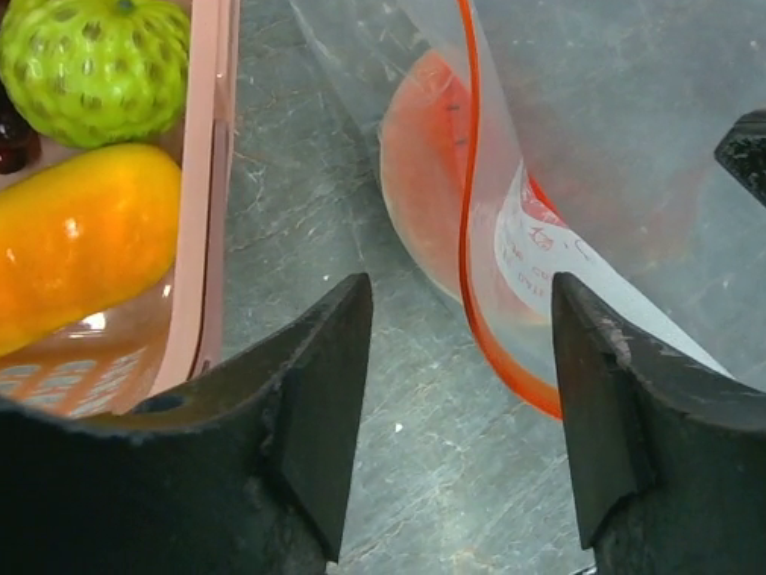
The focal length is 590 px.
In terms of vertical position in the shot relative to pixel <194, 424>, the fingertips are further up.
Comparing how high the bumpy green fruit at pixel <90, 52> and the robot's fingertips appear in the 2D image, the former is higher.
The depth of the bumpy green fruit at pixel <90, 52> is 9.0 inches.
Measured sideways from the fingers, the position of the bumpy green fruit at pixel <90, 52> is 5.7 inches left.
